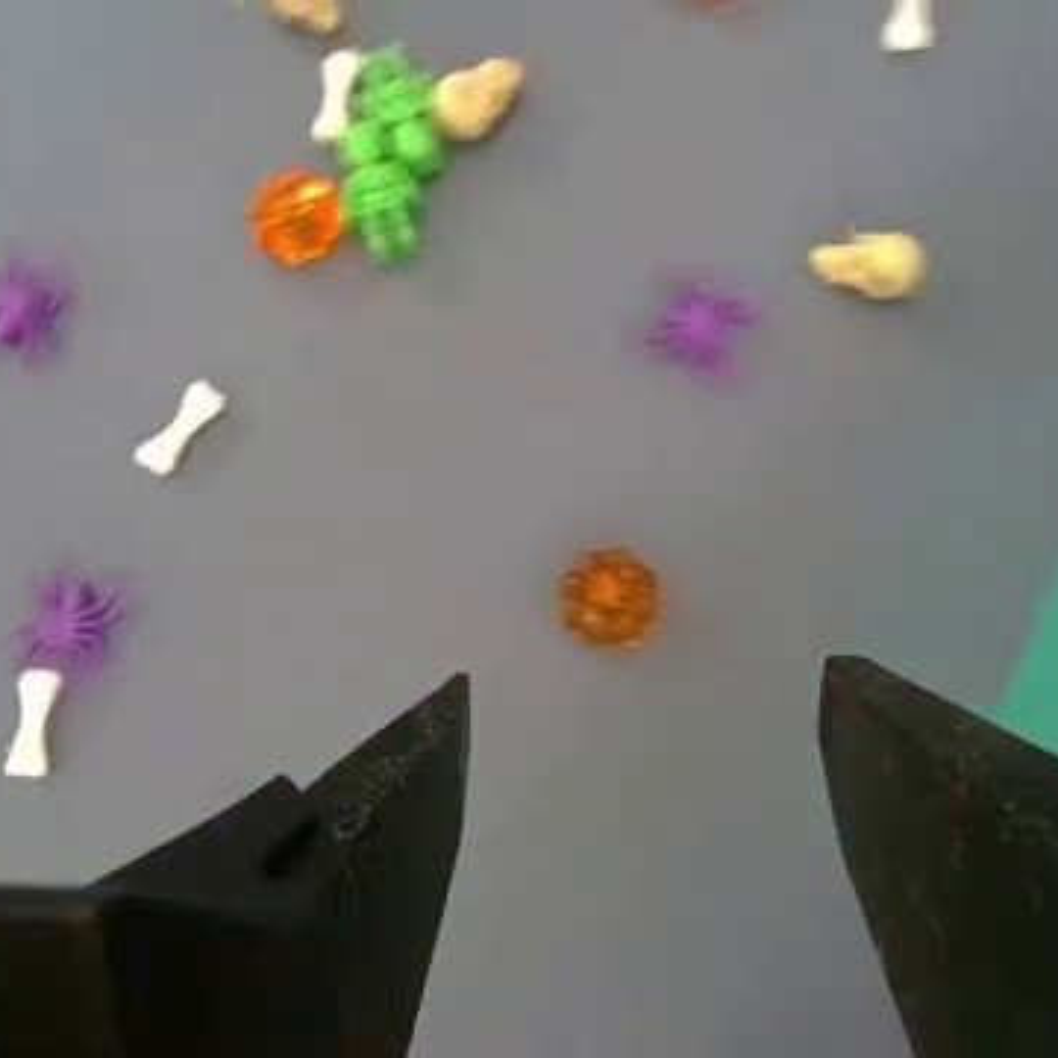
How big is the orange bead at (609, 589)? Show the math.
Physical span ~ 2.3 cm
Edges: (609, 548), (609, 648)
Apparent span = 648 - 548 = 100 px
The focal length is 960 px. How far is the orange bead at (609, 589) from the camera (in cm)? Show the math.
Distance = focal length * physical span / apparent span = 960 * 2.3 / 100 = 22.1 cm
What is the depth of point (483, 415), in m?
0.24
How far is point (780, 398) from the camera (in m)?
0.23
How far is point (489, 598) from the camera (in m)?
0.23
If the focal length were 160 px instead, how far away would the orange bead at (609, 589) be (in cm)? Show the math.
Distance = focal length * physical span / apparent span = 160 * 2.3 / 100 = 3.7 cm
